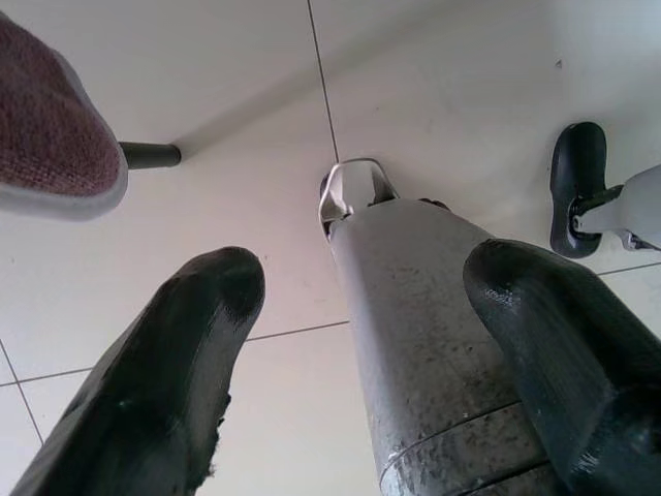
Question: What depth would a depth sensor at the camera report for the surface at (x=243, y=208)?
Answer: Along the camera's viewing axis, the surface at (x=243, y=208) is 25.0 inches out.

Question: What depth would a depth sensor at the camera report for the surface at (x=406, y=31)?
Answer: Along the camera's viewing axis, the surface at (x=406, y=31) is 23.0 inches out.

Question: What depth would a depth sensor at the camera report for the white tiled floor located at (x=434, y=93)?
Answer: Along the camera's viewing axis, the white tiled floor located at (x=434, y=93) is 23.7 inches out.

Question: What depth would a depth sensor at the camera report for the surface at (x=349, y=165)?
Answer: Along the camera's viewing axis, the surface at (x=349, y=165) is 22.8 inches out.

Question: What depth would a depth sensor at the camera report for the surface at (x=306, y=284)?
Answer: Along the camera's viewing axis, the surface at (x=306, y=284) is 26.1 inches out.

